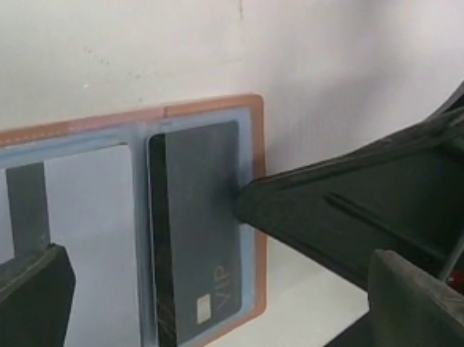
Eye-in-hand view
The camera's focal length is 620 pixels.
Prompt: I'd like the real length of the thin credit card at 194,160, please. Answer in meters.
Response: 0.086 meters.

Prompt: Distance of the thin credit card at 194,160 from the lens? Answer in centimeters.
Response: 24.2 centimeters.

